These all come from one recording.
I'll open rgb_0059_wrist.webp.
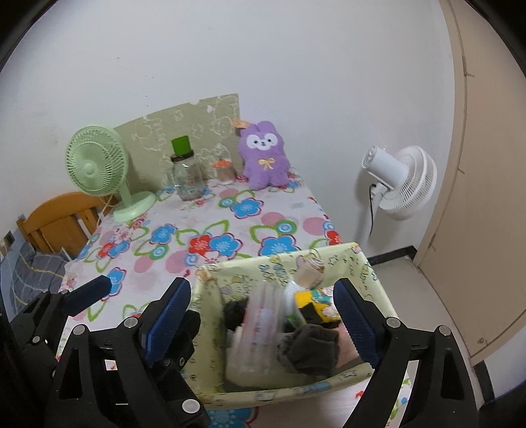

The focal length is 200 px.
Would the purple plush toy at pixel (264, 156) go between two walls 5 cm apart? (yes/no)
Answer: no
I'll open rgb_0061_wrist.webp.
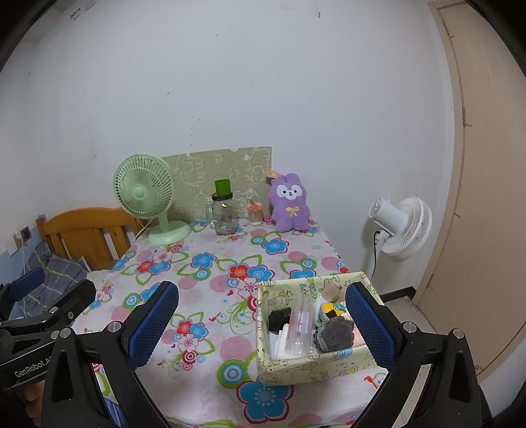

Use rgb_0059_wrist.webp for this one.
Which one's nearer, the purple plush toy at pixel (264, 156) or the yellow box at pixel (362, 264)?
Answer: yellow box
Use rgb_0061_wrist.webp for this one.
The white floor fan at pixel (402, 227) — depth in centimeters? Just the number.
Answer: 66.6
